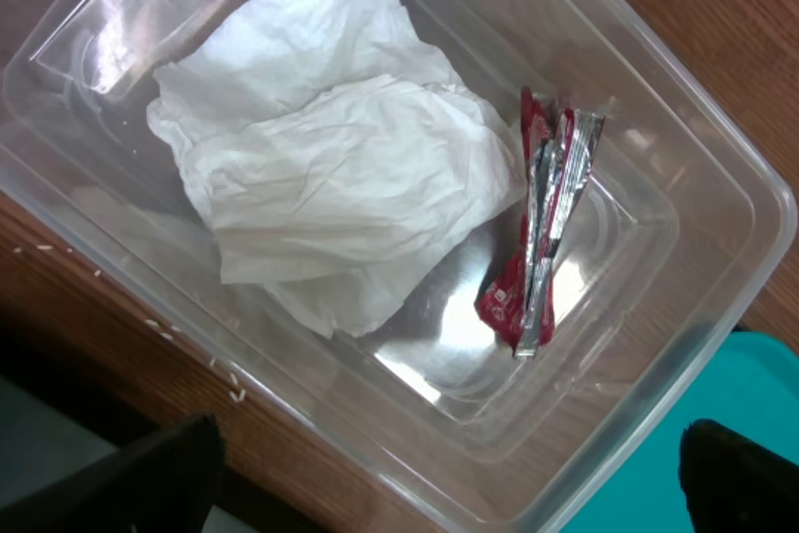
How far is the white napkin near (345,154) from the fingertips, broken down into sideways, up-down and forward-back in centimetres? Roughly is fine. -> Expressed in the hand's own frame, the displacement to the white napkin is 5cm to the left, 2cm up and 15cm forward.
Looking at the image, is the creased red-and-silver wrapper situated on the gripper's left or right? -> To reach the creased red-and-silver wrapper, the hand has to go right.
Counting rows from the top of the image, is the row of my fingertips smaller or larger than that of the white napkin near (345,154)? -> The row number is larger for the fingertips.
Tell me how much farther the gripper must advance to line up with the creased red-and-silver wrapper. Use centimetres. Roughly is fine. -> The fingertips would draw even with the creased red-and-silver wrapper after a forward move of 13cm.
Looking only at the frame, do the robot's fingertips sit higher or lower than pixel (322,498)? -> In the frame, the robot's fingertips appear higher than pixel (322,498).
